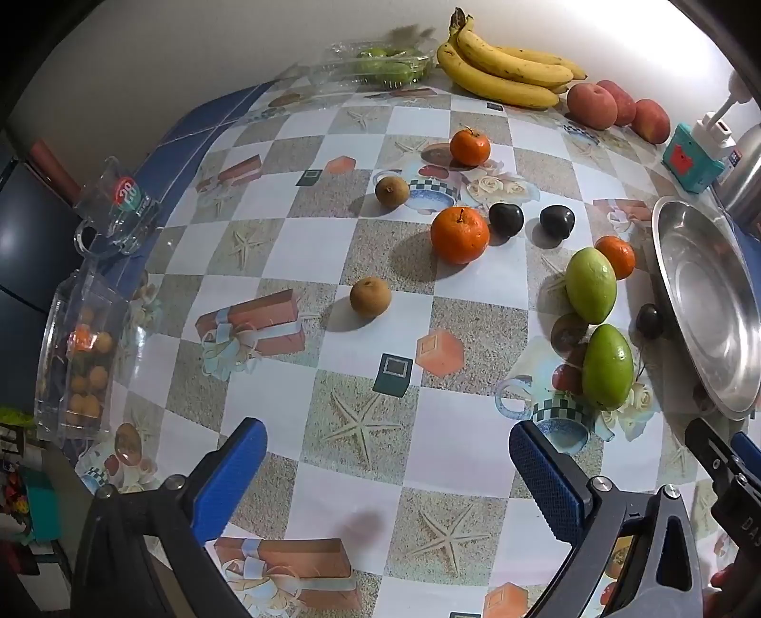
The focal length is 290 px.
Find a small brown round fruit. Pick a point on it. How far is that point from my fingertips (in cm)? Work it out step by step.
Where the fingertips would meet: pixel (384, 410), depth ≈ 13.1 cm
Small brown round fruit: pixel (371, 294), depth ≈ 17.6 cm
Ahead = object depth - fingertip depth = 17.6 - 13.1 = 4.5 cm
Right of the fingertips ≈ -0.8 cm
Down from the fingertips ≈ -5.9 cm
Total distance = √(ahead² + right² + down²) = √(4.5² + (-0.8)² + (-5.9)²) = 7.5 cm
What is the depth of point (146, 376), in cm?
20.1
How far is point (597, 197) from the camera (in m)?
0.206
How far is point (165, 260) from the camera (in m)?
0.241
